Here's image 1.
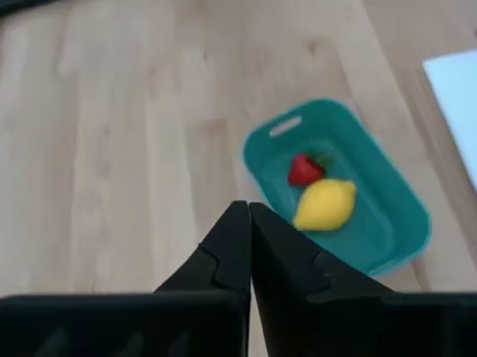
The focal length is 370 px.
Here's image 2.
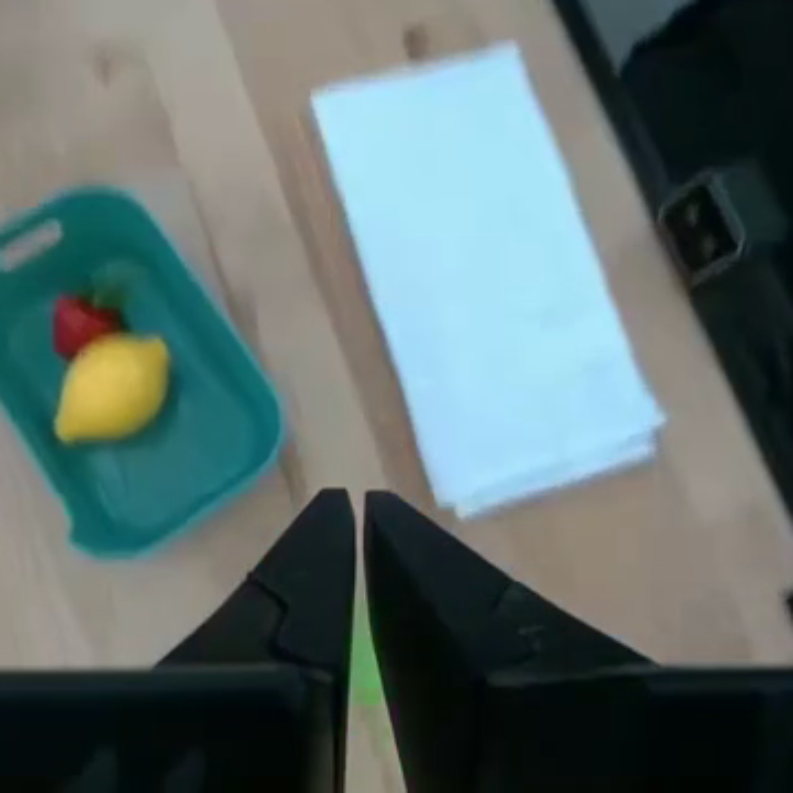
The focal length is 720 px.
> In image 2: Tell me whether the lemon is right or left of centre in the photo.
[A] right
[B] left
B
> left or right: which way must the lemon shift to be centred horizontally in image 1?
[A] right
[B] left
B
